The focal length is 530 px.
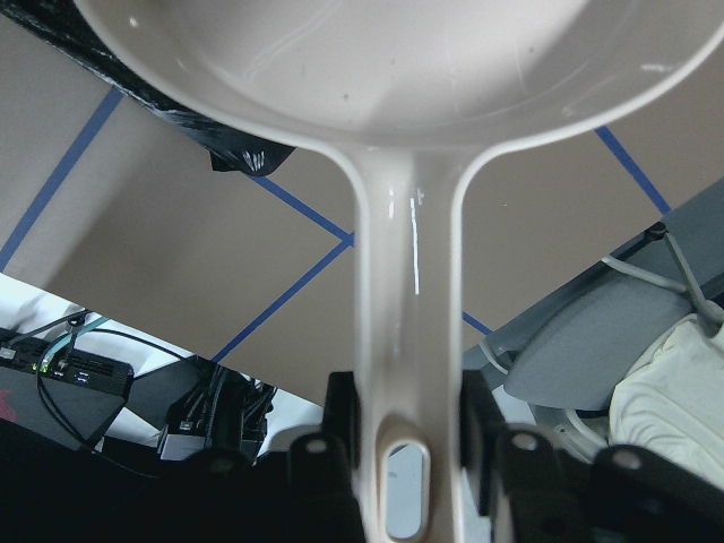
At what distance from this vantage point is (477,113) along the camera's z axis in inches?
8.08

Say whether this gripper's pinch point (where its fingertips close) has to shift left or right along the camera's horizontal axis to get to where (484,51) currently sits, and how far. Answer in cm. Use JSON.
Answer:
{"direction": "right", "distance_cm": 3.1}

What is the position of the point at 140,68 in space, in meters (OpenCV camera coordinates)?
(-0.067, -0.059, 0.154)

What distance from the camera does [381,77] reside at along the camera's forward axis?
0.20 meters

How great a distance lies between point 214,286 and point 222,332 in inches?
2.73

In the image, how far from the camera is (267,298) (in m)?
0.56

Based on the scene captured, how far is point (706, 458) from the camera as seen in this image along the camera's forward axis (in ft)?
4.47

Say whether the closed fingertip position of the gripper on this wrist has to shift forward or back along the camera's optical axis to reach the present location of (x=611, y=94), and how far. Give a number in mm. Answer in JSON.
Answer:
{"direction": "forward", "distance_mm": 21}

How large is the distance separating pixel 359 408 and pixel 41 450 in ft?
1.84

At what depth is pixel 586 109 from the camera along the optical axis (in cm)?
18.0

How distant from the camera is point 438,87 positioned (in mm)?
204

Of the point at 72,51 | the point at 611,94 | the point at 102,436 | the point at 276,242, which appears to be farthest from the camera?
the point at 102,436

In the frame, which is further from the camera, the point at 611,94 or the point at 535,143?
the point at 611,94

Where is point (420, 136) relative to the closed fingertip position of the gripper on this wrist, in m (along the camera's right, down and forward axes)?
(0.007, -0.090, 0.044)

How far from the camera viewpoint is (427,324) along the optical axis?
15.6cm

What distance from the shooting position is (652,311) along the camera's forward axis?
129.9 centimetres

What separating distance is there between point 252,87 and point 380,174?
0.08 m

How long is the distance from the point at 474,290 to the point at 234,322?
26.9cm

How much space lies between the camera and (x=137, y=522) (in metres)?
0.09

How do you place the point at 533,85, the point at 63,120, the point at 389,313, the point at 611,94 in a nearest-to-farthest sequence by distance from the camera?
the point at 389,313 < the point at 611,94 < the point at 533,85 < the point at 63,120

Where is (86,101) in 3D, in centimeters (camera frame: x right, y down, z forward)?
(-21.7, -12.9, 40.2)

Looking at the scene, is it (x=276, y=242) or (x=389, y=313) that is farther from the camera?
(x=276, y=242)

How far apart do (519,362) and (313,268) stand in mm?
989

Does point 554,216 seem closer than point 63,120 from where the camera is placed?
No

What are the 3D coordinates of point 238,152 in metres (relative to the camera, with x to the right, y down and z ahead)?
(-0.084, -0.075, 0.334)

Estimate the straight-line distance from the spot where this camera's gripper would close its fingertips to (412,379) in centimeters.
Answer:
0.7

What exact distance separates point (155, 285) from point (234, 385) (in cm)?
23.5
